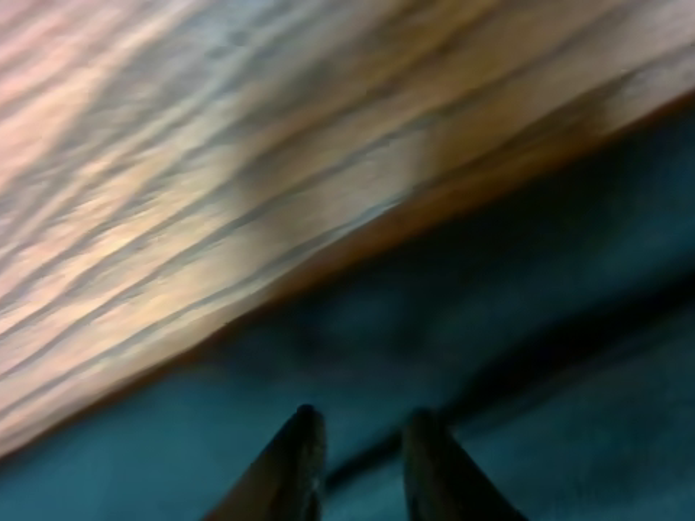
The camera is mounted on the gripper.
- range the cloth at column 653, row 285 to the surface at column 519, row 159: 4 centimetres
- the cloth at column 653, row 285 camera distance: 10 centimetres
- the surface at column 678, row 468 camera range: 12 centimetres
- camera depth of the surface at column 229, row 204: 10 centimetres
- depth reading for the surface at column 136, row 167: 10 centimetres
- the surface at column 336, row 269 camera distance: 11 centimetres
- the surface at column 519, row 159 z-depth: 9 centimetres
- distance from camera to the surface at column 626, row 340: 11 centimetres
